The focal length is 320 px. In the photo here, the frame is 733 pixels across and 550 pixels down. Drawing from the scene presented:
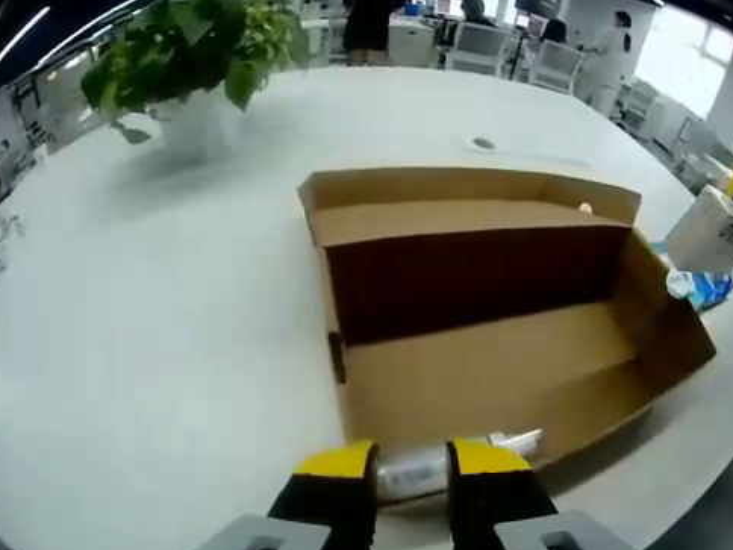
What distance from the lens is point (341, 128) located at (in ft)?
1.701

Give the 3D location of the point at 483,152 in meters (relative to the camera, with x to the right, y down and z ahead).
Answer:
(0.186, -0.206, 0.475)

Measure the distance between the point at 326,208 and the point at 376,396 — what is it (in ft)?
0.666

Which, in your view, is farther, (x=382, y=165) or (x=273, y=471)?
(x=382, y=165)

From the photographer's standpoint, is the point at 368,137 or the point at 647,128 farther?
the point at 647,128

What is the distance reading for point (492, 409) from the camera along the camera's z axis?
0.209 metres

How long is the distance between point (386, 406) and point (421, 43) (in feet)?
10.106

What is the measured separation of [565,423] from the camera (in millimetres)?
195

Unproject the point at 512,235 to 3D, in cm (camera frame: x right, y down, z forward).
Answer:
(10.7, -3.1, 21.7)

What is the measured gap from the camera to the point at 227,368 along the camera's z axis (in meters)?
0.235

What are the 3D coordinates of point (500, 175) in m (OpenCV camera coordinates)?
(0.159, -0.125, 0.352)

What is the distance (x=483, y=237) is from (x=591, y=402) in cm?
16.9

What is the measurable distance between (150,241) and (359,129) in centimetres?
37.3

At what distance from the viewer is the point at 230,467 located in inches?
7.24

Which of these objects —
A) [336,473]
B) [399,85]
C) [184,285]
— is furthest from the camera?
[399,85]

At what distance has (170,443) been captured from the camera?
0.191 m

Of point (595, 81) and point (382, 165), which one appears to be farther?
point (595, 81)

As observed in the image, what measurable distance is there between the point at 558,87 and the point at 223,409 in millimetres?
3509

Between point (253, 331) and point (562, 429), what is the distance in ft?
0.870

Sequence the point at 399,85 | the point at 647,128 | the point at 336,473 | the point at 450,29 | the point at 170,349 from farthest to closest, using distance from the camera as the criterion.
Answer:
1. the point at 647,128
2. the point at 450,29
3. the point at 399,85
4. the point at 170,349
5. the point at 336,473

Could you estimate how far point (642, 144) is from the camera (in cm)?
285.4

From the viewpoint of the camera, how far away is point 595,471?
0.544 ft

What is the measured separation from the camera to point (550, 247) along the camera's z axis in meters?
0.232
